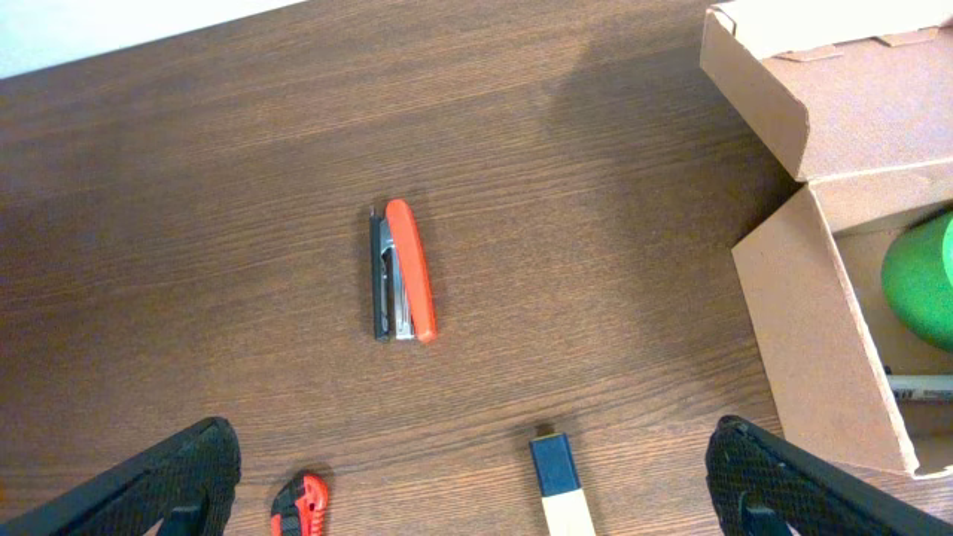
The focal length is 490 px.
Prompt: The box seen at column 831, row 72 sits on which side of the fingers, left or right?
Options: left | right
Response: right

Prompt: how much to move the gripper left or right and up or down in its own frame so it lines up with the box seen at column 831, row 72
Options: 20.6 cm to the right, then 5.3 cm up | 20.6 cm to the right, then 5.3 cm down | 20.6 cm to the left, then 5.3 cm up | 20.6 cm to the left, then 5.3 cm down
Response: 20.6 cm to the right, then 5.3 cm up

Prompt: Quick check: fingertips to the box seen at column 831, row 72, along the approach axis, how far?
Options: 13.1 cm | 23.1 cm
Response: 23.1 cm

